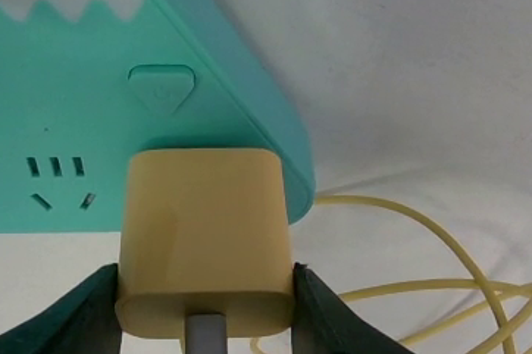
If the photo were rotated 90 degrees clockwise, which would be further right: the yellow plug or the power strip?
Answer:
the power strip
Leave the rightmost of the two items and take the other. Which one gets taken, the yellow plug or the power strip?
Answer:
the power strip
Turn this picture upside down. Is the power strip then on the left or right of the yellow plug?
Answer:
right
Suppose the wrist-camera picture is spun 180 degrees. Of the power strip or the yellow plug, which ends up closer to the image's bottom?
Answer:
the power strip
